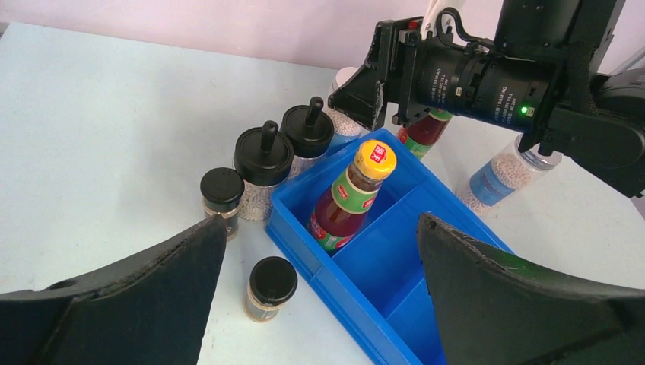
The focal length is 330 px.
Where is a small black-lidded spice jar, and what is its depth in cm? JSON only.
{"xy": [222, 182], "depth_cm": 31.2}
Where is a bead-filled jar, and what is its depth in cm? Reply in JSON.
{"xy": [262, 157], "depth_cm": 33.3}
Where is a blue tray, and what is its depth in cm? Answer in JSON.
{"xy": [368, 281], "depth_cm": 40.7}
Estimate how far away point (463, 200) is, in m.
0.51
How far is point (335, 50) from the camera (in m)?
0.59
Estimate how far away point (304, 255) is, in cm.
36.3
